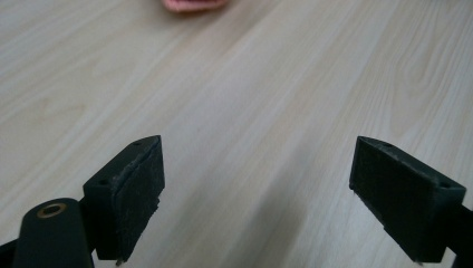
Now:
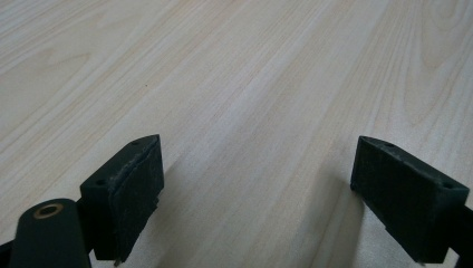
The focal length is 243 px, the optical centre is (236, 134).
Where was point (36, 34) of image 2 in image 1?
[32, 81]
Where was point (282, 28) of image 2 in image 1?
[268, 85]
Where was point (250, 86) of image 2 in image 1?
[235, 147]
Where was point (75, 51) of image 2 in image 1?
[70, 103]
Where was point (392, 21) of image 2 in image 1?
[369, 82]
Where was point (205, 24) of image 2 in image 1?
[196, 77]
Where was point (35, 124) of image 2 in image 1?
[32, 181]
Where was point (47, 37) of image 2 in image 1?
[43, 85]
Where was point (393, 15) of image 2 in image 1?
[370, 74]
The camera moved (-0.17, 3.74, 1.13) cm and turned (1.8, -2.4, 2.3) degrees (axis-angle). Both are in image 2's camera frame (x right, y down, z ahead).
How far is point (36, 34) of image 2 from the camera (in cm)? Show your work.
Match in image 1: (32, 81)
Lens distortion: small
Corrected for the turn = (32, 81) rotated by (-1.8, 2.4, -2.3) degrees = (48, 98)
Parallax in y = 98 - 34 = 64 px
Pixels from centre = 98 - 134 = -36 px
Depth = (focal length * move down - pixels from centre * move ahead) / parallax = (243 * 3.74 - (-36) * 1.13) / 64 = (908.82 - (-40.68)) / 64 = 949.5 / 64 = 14.8 cm
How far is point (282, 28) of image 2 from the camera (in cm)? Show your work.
Match in image 1: (268, 85)
Lens distortion: small
Corrected for the turn = (268, 85) rotated by (-1.8, 2.4, -2.3) degrees = (276, 91)
Parallax in y = 91 - 28 = 63 px
Pixels from centre = 91 - 134 = -43 px
Depth = (focal length * move down - pixels from centre * move ahead) / parallax = (243 * 3.74 - (-43) * 1.13) / 63 = (908.82 - (-48.59)) / 63 = 957.41 / 63 = 15.2 cm
